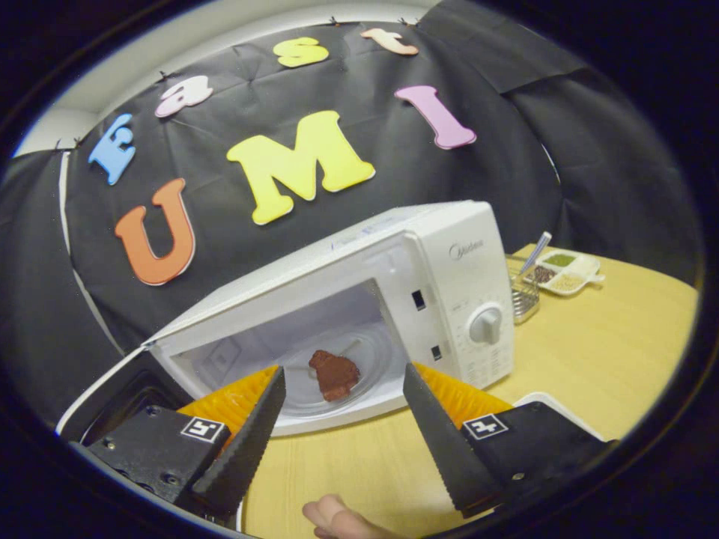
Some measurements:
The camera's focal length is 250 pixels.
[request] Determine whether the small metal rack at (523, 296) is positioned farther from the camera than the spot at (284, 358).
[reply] no
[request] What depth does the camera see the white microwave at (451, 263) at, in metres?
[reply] 0.196 m
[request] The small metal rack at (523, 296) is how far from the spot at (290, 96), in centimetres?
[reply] 84.6 cm
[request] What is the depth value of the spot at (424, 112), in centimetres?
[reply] 57.7 cm
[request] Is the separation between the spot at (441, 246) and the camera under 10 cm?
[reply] no
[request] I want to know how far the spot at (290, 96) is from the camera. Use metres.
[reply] 0.533 m
